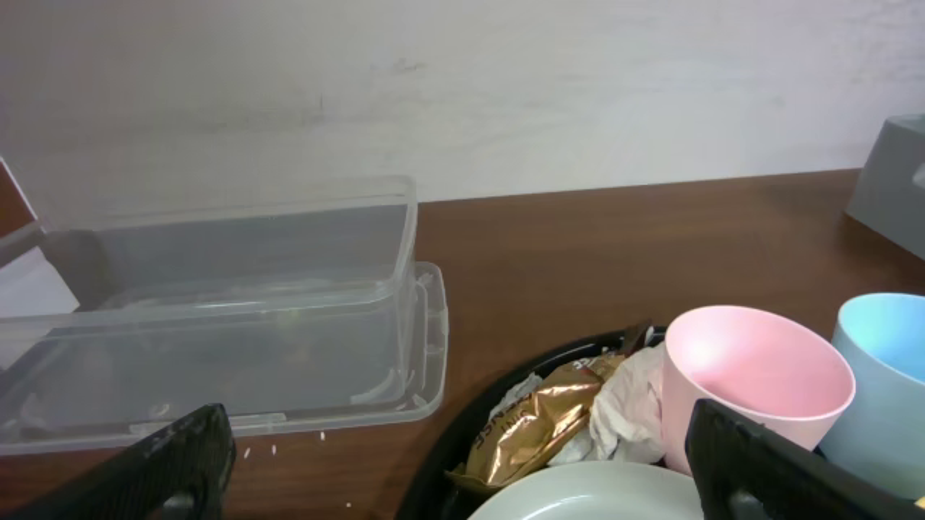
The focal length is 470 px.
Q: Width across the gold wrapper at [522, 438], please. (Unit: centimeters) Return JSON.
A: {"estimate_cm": 3.2}
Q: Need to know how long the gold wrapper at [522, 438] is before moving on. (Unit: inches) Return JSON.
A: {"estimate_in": 4.3}
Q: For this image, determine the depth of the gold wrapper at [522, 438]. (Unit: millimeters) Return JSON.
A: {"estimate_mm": 246}
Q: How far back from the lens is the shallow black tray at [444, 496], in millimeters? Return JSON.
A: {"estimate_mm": 254}
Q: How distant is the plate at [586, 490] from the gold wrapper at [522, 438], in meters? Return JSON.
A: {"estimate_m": 0.040}
